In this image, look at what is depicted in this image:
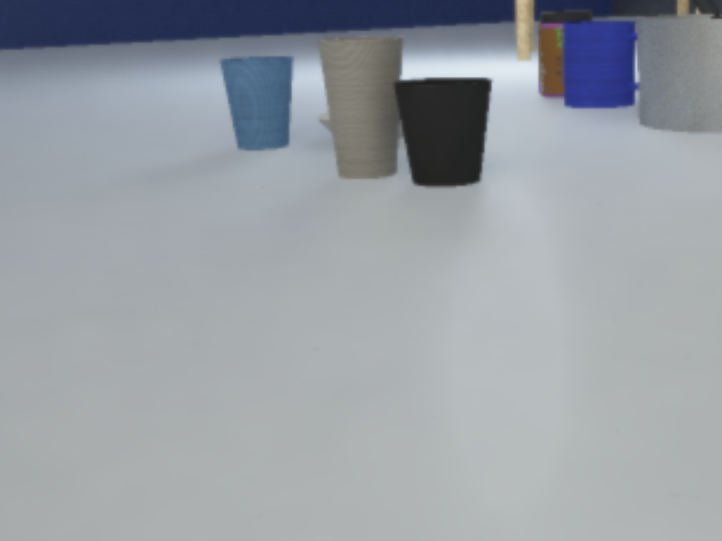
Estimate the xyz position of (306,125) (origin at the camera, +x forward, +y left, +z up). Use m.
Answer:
(1.310, 0.063, 0.171)

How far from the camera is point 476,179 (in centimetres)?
86.7

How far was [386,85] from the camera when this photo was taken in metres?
0.894

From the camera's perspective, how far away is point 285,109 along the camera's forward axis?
1.118m

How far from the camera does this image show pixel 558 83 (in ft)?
4.929

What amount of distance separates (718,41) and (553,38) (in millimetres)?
445

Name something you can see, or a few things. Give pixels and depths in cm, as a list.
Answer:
- mug (598, 64): 134.9 cm
- cup (445, 128): 84.0 cm

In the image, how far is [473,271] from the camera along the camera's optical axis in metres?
0.595

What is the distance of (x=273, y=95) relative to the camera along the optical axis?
1102mm

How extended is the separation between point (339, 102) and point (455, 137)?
0.362ft

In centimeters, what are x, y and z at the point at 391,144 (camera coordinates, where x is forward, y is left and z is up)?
(91.3, -2.5, 10.4)

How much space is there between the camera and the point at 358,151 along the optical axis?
35.67 inches

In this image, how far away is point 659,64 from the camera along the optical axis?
1117mm

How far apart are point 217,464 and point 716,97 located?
2.795 ft
